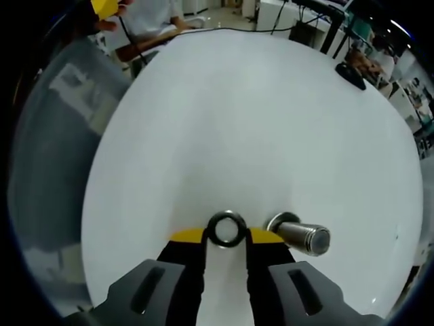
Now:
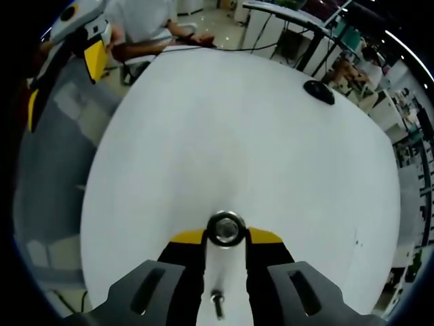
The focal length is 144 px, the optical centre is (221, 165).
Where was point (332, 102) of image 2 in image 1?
[363, 87]
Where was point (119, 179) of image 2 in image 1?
[127, 173]
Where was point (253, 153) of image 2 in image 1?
[309, 134]
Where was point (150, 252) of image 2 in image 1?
hidden
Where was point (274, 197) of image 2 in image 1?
[336, 190]
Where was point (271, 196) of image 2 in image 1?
[334, 188]
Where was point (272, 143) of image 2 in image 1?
[325, 124]
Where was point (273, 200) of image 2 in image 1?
[336, 192]
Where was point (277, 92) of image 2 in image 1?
[314, 72]
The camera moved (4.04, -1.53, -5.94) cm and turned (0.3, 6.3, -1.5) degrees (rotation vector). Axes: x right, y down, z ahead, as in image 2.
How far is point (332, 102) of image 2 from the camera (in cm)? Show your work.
Same point in image 1: (363, 87)
Lens distortion: too large to triangulate
Depth ≈ 27.8 cm
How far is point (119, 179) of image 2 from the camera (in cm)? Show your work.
Same point in image 1: (127, 173)
Lens distortion: too large to triangulate
Depth ≈ 18.4 cm
